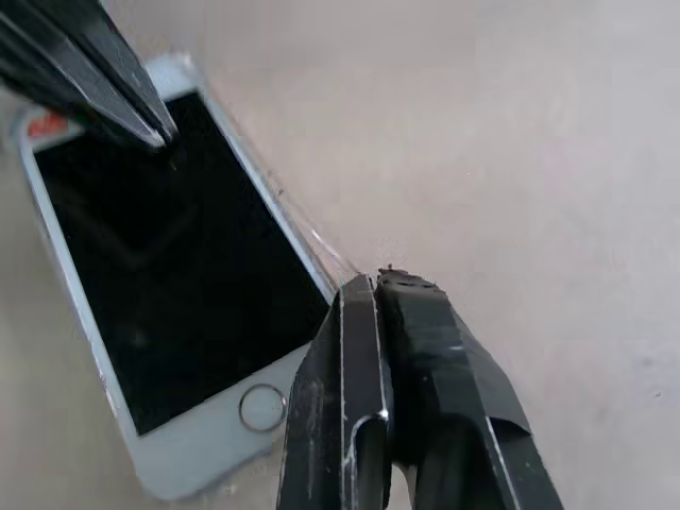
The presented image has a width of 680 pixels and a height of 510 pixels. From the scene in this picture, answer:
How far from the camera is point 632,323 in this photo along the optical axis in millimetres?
114

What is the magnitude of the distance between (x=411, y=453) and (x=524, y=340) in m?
0.065

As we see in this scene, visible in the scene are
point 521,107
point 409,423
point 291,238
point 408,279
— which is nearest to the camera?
point 409,423

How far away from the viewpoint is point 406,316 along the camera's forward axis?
7.0cm

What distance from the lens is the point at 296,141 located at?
0.439ft

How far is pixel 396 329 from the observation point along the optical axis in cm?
6.9

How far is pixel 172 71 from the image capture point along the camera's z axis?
0.428 ft

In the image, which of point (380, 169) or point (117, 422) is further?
point (380, 169)

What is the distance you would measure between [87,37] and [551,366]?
0.470ft

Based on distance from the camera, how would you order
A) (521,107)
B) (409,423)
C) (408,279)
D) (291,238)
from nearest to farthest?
(409,423)
(408,279)
(291,238)
(521,107)

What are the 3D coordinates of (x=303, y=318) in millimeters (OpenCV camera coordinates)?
(-8, 16, 104)

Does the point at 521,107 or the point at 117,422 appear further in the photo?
the point at 521,107

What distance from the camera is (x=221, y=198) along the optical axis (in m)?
0.116

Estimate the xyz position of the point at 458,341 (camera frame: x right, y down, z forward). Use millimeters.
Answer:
(19, 14, 65)

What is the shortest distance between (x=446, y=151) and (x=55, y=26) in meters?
0.111

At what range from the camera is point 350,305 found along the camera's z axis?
0.242 feet

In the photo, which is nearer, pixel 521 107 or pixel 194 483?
pixel 194 483

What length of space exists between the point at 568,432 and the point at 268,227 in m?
0.092

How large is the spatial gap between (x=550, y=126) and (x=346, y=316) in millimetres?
116

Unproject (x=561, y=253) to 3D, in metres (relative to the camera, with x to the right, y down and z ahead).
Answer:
(0.067, 0.000, 0.123)

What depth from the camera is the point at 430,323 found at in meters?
0.068

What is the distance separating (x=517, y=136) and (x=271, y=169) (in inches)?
3.28

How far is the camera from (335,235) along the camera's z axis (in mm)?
121
